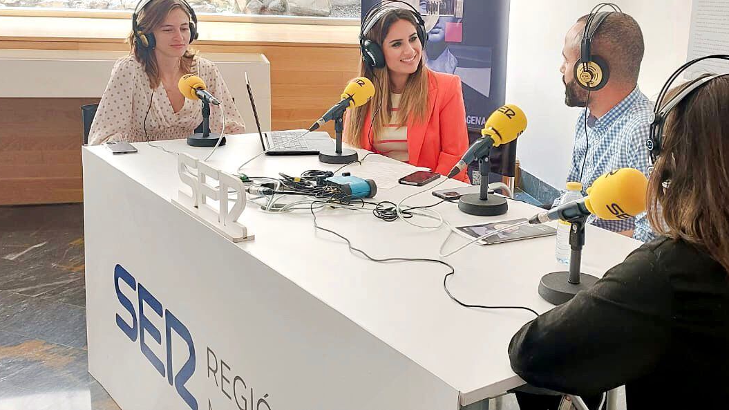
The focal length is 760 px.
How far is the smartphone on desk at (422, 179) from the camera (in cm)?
222.7
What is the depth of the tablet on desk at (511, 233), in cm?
174.8
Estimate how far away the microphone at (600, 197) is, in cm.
123.3
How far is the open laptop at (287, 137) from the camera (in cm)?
266.8
